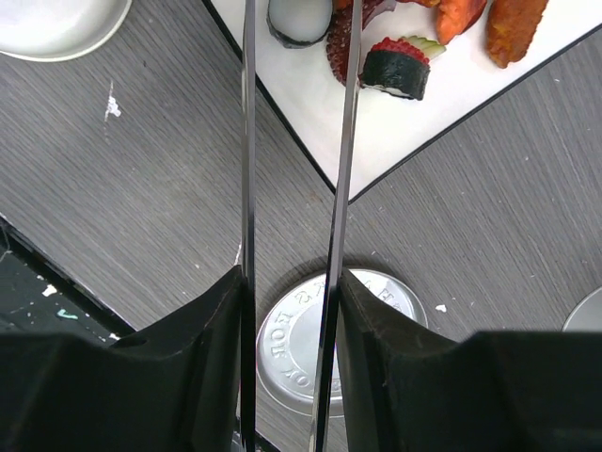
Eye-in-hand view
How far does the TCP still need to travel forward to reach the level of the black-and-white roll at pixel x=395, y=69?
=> about 9.6 centimeters
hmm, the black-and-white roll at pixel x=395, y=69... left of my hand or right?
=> right
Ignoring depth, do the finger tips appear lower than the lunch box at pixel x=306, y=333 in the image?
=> no
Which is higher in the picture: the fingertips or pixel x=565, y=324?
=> the fingertips
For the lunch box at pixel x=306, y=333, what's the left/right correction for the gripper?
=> right by 1.0 centimeters
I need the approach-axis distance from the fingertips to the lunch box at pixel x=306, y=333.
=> about 4.2 centimeters
